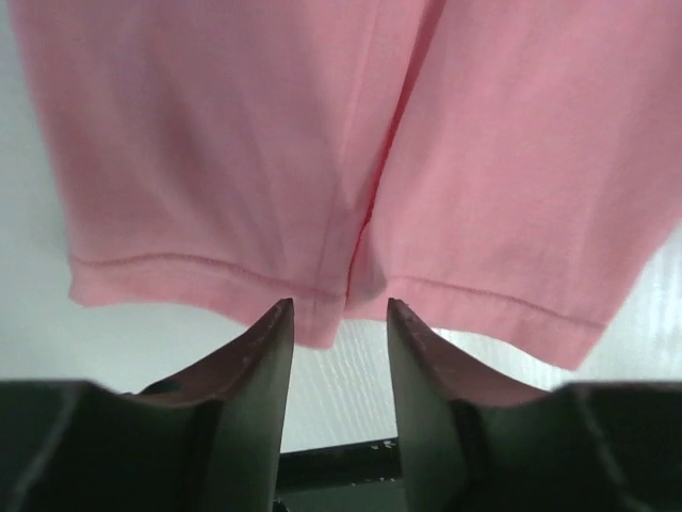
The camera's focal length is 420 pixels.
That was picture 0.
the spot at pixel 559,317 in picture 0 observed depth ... 16 cm
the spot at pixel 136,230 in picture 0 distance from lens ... 14 cm
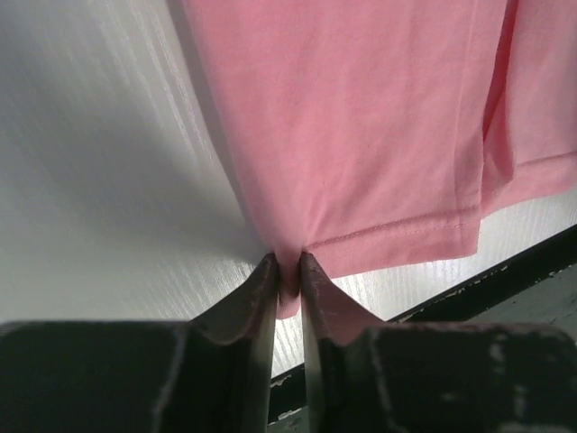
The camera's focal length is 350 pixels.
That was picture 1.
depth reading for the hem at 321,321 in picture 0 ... 16 cm
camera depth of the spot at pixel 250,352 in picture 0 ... 9 cm
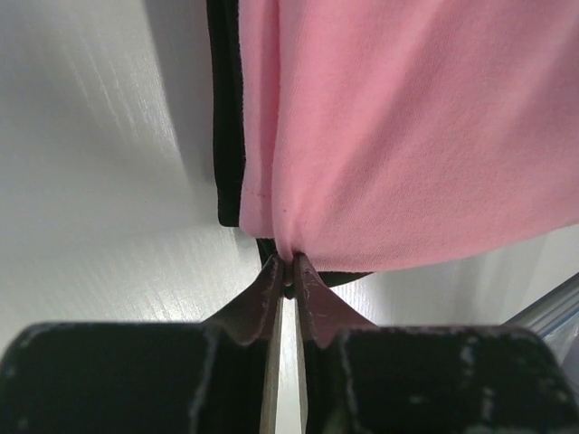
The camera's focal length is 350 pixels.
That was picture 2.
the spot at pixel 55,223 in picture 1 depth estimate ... 11 cm
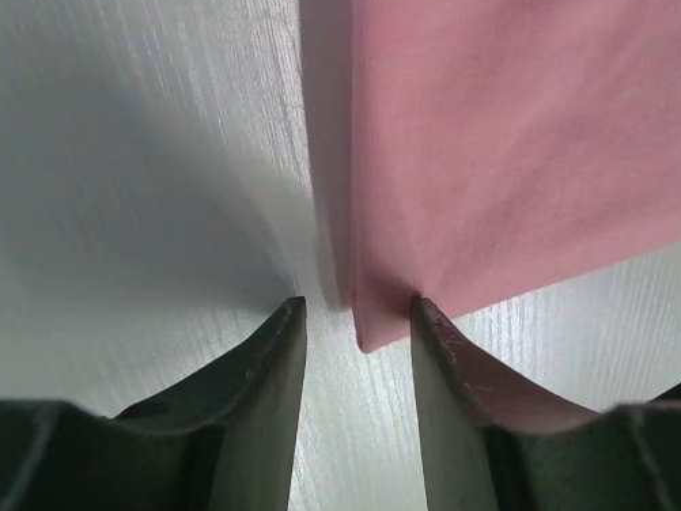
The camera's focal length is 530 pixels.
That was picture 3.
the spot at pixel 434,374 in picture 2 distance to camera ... 3 cm
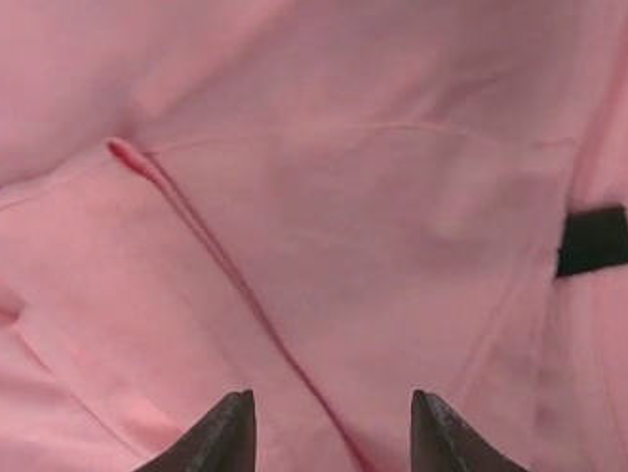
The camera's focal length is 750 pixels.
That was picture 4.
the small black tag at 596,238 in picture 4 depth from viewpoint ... 19 cm
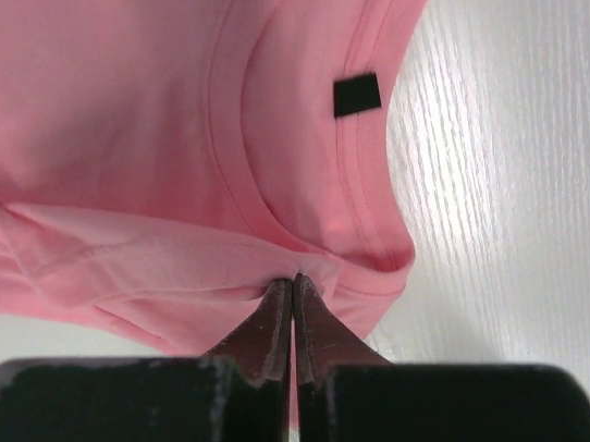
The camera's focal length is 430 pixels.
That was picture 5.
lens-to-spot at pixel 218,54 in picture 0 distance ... 12 cm
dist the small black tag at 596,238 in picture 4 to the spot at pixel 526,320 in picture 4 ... 3 cm
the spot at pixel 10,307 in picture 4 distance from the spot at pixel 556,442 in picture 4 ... 20 cm
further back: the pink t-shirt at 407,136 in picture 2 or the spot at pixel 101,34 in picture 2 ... the pink t-shirt at 407,136 in picture 2
